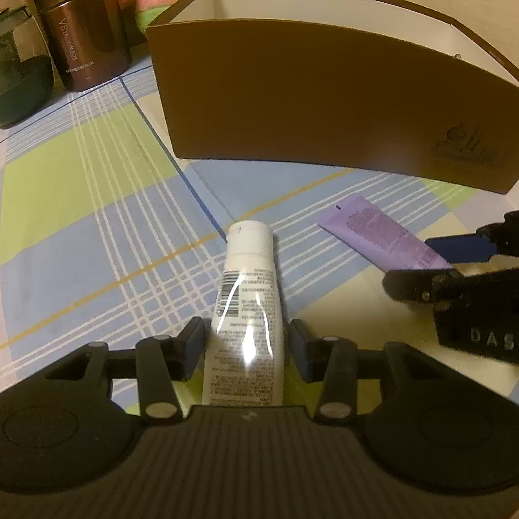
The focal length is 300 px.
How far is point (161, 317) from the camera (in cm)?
16.9
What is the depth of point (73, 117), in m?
0.28
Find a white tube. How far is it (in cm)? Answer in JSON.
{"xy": [247, 315], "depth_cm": 14.6}
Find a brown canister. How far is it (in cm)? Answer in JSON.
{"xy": [90, 40], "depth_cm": 26.6}
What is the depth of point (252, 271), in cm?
15.6
